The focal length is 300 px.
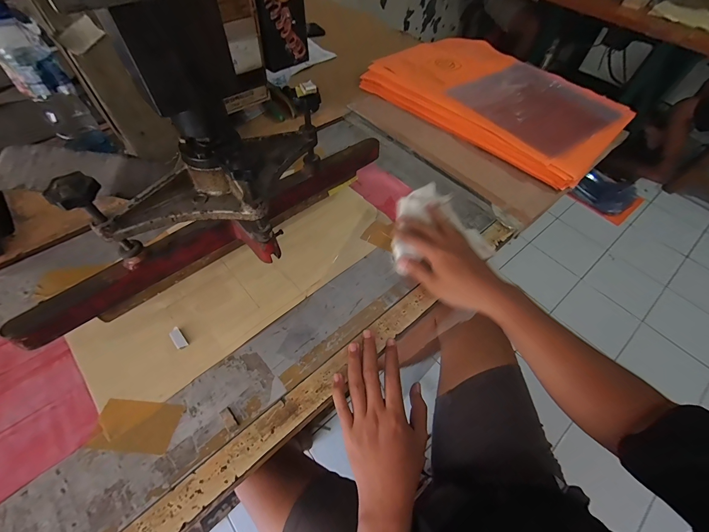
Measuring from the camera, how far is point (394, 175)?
0.58 m

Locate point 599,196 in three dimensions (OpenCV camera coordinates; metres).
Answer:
(1.572, -0.448, 1.938)

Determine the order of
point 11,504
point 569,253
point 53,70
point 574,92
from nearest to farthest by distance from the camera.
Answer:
point 11,504
point 53,70
point 574,92
point 569,253

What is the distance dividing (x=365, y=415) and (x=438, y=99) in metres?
0.65

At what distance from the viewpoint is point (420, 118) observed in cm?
68.3

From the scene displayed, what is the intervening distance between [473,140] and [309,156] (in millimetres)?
387

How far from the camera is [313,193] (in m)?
0.44

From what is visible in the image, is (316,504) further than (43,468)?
Yes

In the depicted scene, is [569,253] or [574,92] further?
[569,253]

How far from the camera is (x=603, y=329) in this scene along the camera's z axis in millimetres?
1662

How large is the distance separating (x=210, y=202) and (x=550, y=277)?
1858mm

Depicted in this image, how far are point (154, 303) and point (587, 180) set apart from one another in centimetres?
250.1

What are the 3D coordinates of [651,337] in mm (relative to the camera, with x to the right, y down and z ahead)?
(1463, 353, 1486)

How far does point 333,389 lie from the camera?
35.2 centimetres

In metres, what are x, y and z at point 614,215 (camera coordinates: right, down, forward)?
(1.595, -0.307, 1.849)

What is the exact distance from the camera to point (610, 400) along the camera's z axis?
370 mm

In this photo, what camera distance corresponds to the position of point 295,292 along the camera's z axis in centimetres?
42.0

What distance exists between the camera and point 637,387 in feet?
1.23

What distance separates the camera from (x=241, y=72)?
0.51 metres

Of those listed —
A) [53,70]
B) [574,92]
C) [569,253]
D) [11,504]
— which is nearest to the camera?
[11,504]

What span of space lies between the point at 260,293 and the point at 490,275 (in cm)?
31.2

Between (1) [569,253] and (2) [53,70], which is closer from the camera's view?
(2) [53,70]

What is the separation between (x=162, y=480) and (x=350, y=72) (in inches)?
34.97
